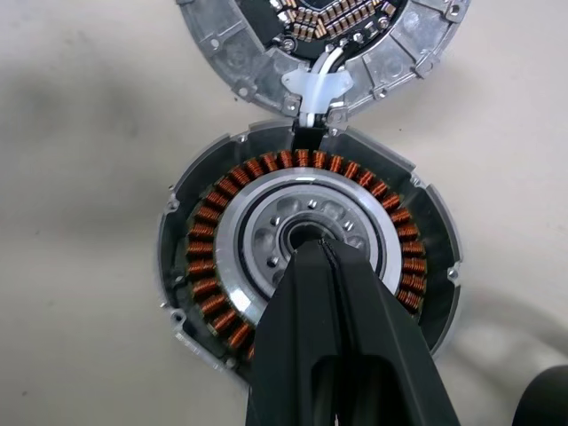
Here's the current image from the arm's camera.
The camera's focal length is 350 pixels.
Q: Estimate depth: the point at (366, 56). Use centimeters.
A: 11.3 centimeters
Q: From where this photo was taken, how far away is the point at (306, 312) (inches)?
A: 2.5 inches
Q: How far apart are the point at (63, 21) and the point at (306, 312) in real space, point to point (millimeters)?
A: 187 millimeters
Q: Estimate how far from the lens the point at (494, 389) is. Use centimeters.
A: 11.8 centimeters
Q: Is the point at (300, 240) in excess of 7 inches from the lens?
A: no
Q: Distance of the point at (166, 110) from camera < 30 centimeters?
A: yes
